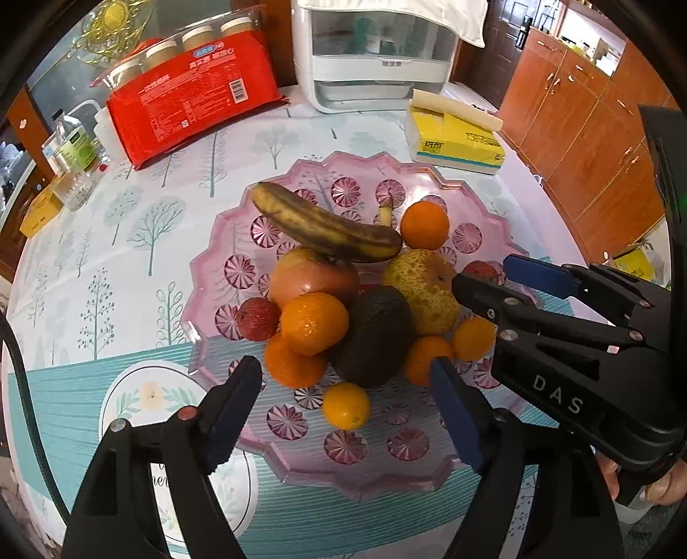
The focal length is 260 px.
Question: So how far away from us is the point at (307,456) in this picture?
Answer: Somewhere near 13.7 centimetres.

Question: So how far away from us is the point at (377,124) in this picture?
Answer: Somewhere near 35.6 centimetres.

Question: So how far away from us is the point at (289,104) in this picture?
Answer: Somewhere near 38.3 centimetres.

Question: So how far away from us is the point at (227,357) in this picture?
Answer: Somewhere near 16.7 centimetres.

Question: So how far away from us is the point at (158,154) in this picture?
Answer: Somewhere near 33.8 centimetres.

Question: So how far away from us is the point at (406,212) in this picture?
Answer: Somewhere near 21.4 centimetres.

